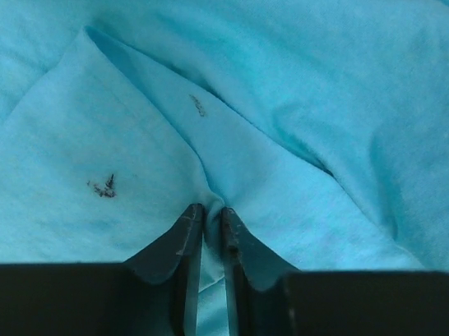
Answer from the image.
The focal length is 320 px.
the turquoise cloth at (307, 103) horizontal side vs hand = right
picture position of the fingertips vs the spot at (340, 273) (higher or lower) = higher
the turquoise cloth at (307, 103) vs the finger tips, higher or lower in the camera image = higher
